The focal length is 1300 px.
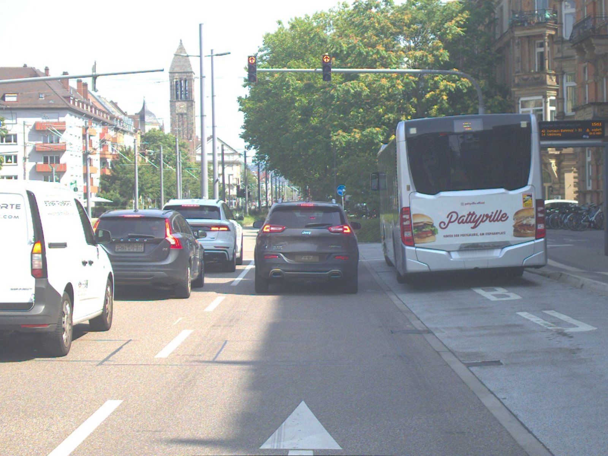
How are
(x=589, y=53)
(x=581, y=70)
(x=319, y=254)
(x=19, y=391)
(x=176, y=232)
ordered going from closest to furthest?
(x=19, y=391)
(x=176, y=232)
(x=319, y=254)
(x=589, y=53)
(x=581, y=70)

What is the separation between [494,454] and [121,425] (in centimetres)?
261

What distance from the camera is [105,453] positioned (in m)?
8.15

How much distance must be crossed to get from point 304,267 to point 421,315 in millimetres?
4151

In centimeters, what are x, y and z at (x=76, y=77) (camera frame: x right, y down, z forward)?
(-690, -455, 3949)

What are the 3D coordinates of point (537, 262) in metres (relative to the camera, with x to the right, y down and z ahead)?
(4.02, 0.59, 22.47)

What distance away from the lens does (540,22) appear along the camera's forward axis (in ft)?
252

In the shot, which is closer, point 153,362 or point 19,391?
point 19,391

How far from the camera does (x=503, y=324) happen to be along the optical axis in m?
16.6

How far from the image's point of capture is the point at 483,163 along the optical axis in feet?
73.6

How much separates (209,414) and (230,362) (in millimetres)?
3382

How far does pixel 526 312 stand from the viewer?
17929 mm

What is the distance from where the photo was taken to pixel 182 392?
10802mm

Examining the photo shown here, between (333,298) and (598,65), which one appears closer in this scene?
(333,298)

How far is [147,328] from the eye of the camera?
53.7ft

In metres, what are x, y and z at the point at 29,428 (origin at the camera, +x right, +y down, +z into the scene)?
(-1.92, 1.39, 9.06)

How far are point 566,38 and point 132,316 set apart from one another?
62641mm

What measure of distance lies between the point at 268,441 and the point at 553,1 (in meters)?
72.8

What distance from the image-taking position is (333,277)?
22.6m

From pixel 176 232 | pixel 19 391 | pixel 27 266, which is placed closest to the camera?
pixel 19 391

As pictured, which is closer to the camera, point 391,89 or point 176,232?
point 176,232

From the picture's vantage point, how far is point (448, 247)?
885 inches

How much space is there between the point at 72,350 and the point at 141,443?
15.6 ft
